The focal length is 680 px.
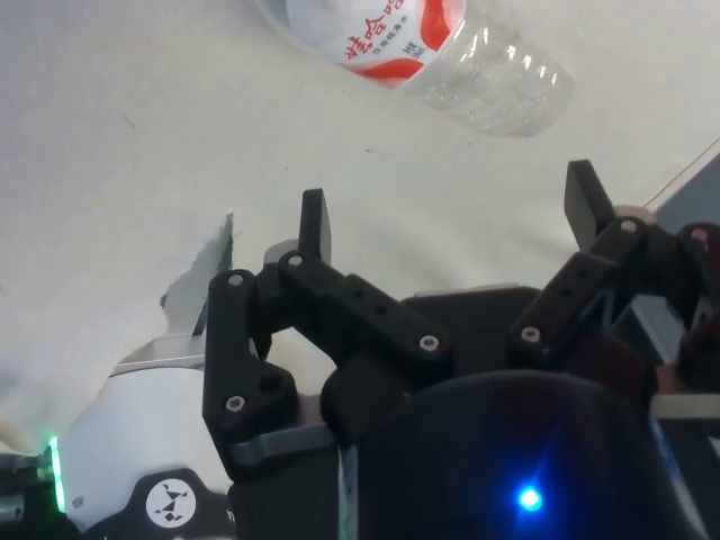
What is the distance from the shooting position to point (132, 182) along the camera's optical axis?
0.41m

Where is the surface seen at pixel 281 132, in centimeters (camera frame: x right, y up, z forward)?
(-4.8, 9.0, 41.1)

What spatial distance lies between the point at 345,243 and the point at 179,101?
0.649 ft

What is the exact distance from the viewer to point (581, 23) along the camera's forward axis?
41.3 cm

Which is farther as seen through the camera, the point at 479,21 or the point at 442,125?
the point at 442,125

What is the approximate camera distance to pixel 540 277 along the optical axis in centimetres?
69.9

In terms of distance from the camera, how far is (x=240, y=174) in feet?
1.41

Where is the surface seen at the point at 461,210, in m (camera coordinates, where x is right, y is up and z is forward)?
(0.080, 0.057, 0.546)

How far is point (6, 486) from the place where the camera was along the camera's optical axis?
2.110 ft

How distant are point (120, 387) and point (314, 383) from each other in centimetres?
23.6

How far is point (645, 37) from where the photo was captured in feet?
1.45

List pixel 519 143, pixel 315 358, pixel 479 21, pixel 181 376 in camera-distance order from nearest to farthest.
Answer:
1. pixel 479 21
2. pixel 519 143
3. pixel 181 376
4. pixel 315 358

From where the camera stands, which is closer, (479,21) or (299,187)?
(479,21)

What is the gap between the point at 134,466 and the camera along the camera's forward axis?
1.762 feet

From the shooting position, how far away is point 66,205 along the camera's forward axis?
15.96 inches

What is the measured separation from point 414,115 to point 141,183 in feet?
0.57

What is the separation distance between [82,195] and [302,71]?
14.8 cm

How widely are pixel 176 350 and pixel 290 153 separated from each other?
225 mm

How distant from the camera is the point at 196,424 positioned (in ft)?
1.90

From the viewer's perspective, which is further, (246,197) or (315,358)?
(315,358)

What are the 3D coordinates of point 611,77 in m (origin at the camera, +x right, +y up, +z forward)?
(0.168, 0.138, 0.465)

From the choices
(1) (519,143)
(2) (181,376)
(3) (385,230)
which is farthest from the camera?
(2) (181,376)

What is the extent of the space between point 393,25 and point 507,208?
0.30 m
